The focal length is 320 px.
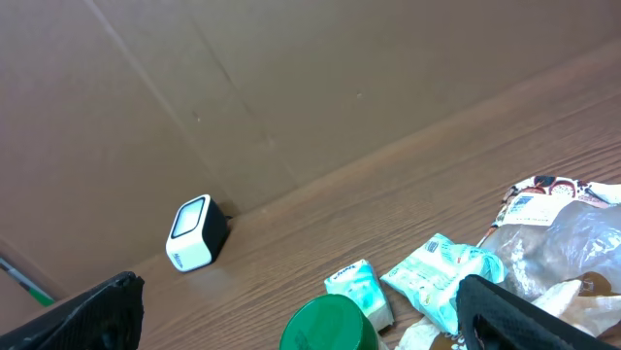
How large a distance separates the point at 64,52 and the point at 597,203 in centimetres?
78.6

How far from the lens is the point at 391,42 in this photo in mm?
529

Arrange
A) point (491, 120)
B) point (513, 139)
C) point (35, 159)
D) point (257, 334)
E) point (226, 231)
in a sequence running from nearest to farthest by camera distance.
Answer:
point (257, 334) < point (513, 139) < point (491, 120) < point (226, 231) < point (35, 159)

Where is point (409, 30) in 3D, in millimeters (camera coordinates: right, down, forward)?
(170, -237, 519)

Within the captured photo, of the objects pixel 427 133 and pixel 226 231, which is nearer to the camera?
pixel 427 133

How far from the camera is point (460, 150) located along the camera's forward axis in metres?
0.464

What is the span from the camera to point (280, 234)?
531 millimetres

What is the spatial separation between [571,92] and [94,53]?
0.782 metres

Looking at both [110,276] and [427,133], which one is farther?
[110,276]

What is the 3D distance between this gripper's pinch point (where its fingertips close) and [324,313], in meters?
0.150

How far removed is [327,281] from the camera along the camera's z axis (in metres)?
0.338

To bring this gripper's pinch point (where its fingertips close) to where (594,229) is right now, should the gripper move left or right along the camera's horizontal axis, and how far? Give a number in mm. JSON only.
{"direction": "right", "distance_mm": 194}

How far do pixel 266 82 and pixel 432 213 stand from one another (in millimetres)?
366

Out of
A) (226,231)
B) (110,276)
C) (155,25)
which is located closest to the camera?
(155,25)

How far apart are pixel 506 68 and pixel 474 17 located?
105 millimetres

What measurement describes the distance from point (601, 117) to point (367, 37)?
33.6cm

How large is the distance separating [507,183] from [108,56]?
0.672 metres

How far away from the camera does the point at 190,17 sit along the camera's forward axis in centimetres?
53.3

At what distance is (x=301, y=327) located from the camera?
0.228 m

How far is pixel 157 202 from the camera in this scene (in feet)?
2.337

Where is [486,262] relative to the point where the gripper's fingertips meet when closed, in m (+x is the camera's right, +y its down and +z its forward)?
(0.134, 0.032, 0.139)

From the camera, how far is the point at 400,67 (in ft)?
1.791

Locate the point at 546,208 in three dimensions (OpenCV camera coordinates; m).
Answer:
(0.193, 0.028, 0.251)

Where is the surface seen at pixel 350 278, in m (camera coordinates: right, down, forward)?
(0.044, 0.106, 0.319)

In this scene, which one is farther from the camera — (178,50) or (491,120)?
(178,50)

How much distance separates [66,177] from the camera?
0.703m

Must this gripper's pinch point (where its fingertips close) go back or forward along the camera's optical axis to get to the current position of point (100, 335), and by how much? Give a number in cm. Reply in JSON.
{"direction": "back", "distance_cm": 1.8}
